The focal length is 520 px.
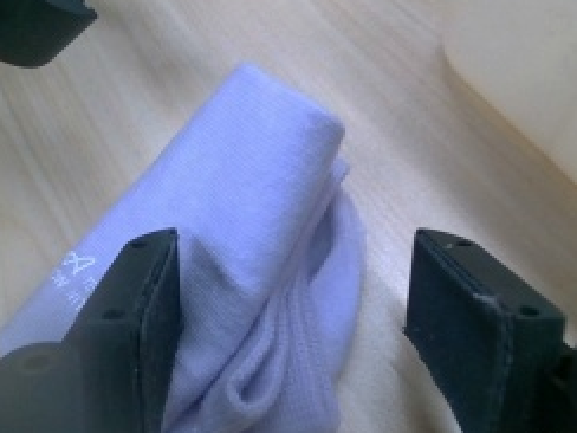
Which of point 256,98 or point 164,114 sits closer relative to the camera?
point 256,98

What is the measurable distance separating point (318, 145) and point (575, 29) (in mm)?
59

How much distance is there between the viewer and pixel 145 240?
8.3 cm

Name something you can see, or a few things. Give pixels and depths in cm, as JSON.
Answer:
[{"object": "sock", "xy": [223, 299], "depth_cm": 8.5}]

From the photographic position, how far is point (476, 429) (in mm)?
72

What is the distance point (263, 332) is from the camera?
0.284 feet

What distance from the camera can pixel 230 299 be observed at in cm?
8.5

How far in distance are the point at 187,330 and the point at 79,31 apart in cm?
6.5

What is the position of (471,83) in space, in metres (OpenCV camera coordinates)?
(0.049, -0.036, 0.144)

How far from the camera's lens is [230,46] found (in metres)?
0.17

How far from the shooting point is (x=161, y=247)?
0.08 m

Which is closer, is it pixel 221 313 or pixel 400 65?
pixel 221 313

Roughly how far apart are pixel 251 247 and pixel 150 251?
0.055ft

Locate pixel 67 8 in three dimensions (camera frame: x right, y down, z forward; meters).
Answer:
(-0.043, -0.040, 0.097)

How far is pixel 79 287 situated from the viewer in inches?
3.54

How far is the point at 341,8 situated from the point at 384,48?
2.3 cm

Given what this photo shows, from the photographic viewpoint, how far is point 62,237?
0.457 feet

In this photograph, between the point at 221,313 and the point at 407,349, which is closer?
the point at 221,313
